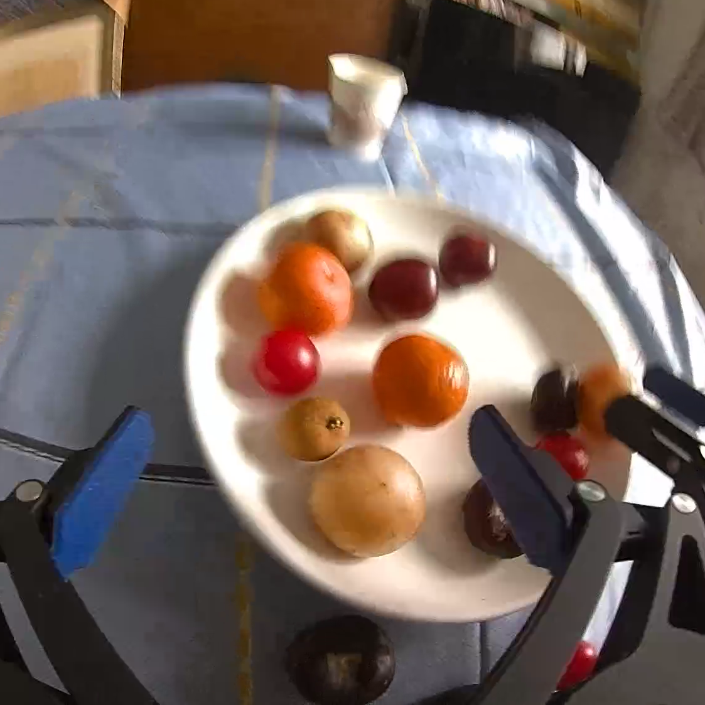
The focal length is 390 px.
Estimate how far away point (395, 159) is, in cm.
37.3
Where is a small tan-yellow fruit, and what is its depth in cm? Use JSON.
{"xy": [365, 502], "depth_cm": 12.2}
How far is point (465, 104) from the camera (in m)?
1.010
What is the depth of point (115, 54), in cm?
83.6
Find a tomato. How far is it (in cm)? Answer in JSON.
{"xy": [285, 363], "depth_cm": 16.3}
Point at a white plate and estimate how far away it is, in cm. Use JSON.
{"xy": [515, 323], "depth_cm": 23.7}
